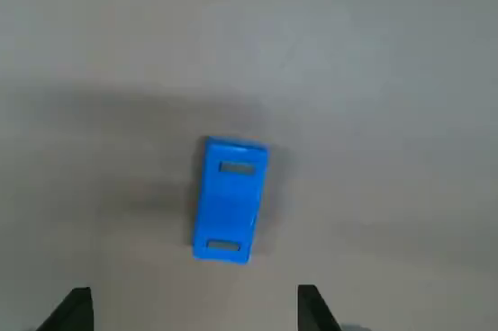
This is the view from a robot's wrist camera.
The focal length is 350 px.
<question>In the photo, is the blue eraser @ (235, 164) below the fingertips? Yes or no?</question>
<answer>no</answer>
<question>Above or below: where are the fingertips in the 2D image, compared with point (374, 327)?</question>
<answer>above</answer>
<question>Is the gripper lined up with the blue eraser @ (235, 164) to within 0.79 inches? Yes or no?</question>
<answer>no</answer>
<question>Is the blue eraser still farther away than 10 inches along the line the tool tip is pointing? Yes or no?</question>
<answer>no</answer>
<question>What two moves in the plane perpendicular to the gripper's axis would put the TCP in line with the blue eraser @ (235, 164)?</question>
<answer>right: 0.9 inches and up: 1.6 inches</answer>
